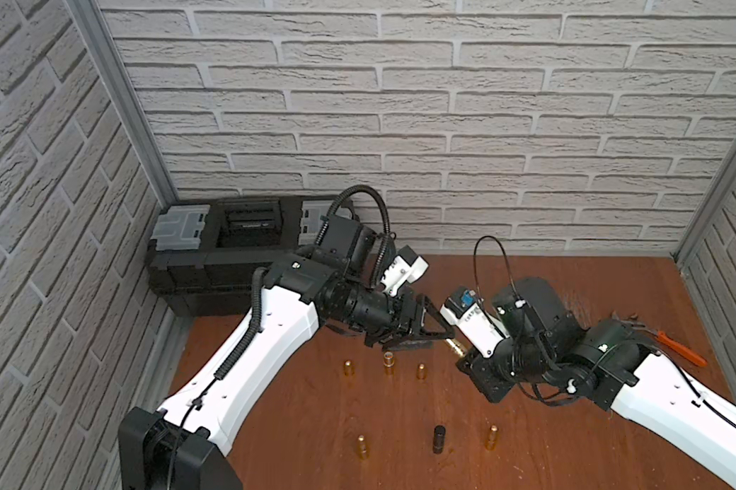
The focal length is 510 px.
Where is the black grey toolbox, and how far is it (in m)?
(225, 243), 1.028 m
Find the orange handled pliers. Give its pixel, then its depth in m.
(679, 348), 1.055 m
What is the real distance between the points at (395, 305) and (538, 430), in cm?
43.5
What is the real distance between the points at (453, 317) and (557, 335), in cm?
15.4
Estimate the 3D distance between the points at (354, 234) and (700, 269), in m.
0.946
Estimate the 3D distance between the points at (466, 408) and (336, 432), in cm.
24.7
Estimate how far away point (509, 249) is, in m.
1.266
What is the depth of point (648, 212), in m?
1.186
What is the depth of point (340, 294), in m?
0.603
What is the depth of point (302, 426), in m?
0.958
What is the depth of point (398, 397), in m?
0.990
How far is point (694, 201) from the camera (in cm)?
115.7
